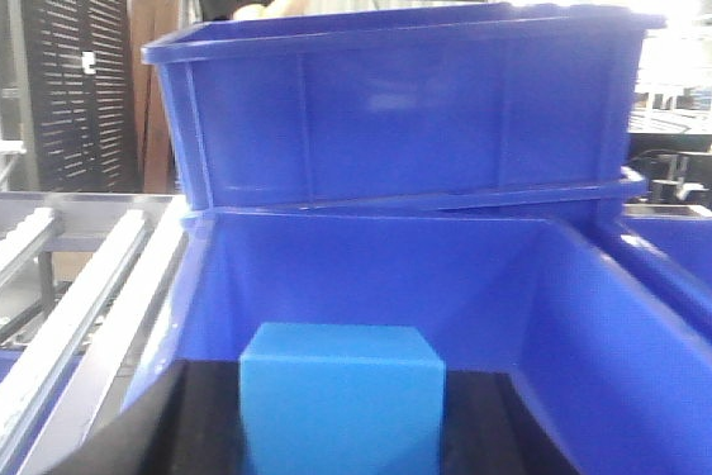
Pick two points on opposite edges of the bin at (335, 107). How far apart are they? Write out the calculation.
Real size ≈ 43.0 cm
Opposite edges: (169, 118), (633, 89)
Size in the image = √((633 − 169)² + (118 − 89)²) = 465 px
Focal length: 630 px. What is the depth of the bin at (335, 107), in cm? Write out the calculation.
Depth = focal length × real size ÷ size in the image = 630 × 43.0 ÷ 465 = 58.3 cm
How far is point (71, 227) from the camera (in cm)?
105.7
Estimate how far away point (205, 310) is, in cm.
49.0
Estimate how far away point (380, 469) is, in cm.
10.8
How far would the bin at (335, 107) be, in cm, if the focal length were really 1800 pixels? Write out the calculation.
Depth = focal length × real size ÷ size in the image = 1800 × 43.0 ÷ 465 = 166.5 cm
